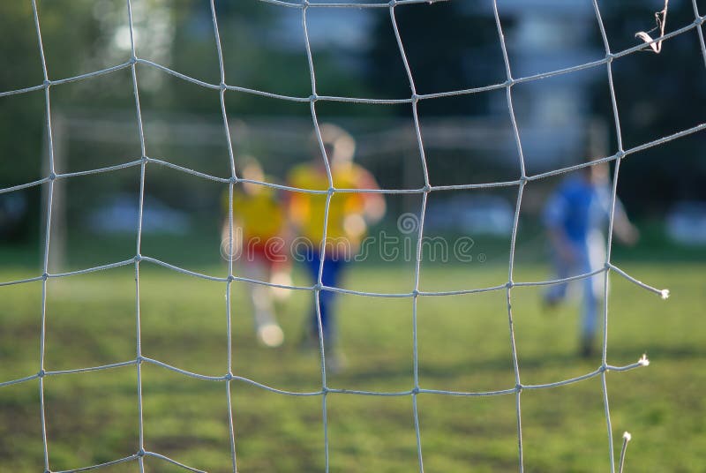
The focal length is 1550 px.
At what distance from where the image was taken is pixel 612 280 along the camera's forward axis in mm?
24547

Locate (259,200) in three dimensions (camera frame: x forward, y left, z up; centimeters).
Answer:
(1384, 84, 32)

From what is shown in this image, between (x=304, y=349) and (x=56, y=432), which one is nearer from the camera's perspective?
(x=56, y=432)

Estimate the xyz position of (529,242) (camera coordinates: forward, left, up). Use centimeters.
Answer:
(3444, -391, -13)

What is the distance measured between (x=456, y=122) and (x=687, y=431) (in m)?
42.5

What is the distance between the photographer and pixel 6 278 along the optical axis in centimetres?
2297

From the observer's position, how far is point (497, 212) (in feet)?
139

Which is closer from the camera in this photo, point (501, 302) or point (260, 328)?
point (260, 328)

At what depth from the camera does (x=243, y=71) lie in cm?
5141

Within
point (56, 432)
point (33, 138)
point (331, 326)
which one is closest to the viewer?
point (56, 432)

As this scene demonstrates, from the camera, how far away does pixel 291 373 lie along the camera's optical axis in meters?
10.7

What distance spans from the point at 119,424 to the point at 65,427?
11.6 inches

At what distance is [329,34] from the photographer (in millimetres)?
66625

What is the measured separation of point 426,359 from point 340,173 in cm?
170

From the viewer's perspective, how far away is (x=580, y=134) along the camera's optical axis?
141 ft

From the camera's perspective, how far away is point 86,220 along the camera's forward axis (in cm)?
4147

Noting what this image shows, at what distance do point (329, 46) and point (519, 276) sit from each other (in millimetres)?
36611

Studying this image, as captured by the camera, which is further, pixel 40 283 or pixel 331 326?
pixel 40 283

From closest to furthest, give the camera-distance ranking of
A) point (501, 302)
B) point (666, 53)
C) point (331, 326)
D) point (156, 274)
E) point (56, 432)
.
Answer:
point (56, 432)
point (331, 326)
point (501, 302)
point (156, 274)
point (666, 53)

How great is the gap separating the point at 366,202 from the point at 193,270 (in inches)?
593

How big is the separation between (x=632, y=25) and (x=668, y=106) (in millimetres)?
2830

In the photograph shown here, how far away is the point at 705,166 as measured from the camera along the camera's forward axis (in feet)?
165

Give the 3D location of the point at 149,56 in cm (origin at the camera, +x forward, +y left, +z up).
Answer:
(3931, 515, 455)
